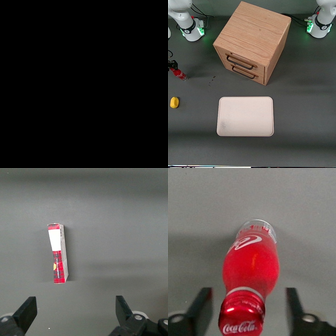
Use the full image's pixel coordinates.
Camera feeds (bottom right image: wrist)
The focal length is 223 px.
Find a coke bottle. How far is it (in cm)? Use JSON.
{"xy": [248, 277], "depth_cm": 15.9}
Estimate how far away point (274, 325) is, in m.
0.337
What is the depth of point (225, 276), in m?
0.176
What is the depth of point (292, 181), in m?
0.291
